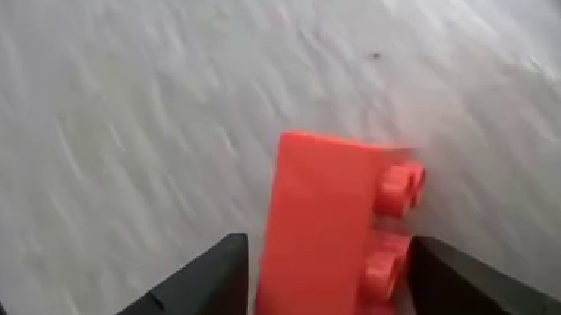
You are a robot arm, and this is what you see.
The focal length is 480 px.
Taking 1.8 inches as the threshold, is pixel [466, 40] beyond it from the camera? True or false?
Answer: True.
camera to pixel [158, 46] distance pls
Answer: 5.4 inches.
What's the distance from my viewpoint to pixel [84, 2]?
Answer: 5.9 inches.
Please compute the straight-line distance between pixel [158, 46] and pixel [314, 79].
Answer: 1.9 inches.
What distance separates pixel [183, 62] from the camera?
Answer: 5.3 inches.
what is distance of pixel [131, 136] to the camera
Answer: 5.7 inches.
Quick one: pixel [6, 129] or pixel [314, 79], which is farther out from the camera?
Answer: Pixel [6, 129].
